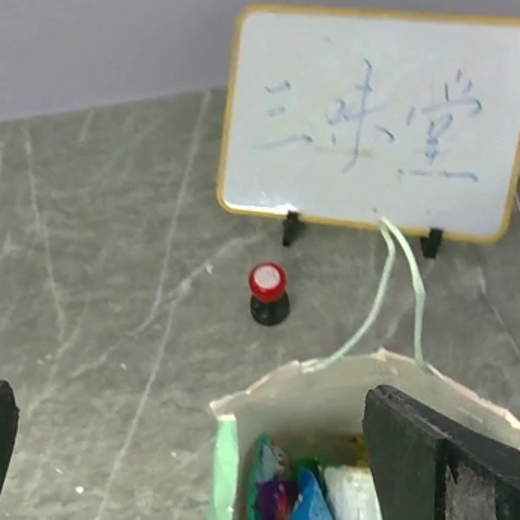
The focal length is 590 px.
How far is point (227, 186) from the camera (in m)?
0.639
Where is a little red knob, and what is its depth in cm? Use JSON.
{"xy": [265, 279], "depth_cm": 55.4}
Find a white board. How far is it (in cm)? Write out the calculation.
Pixel: (366, 117)
Opposite edges: (367, 225), (393, 12)
Apparent span = sqrt((393 - 367)**2 + (225 - 12)**2) = 215 px
Physical span ~ 20.9 cm
Depth = focal length * physical span / apparent span = 590 * 20.9 / 215 = 57.4 cm
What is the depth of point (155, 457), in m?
0.578
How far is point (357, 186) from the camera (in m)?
0.611
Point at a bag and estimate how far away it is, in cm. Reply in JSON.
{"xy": [312, 399], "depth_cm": 40.5}
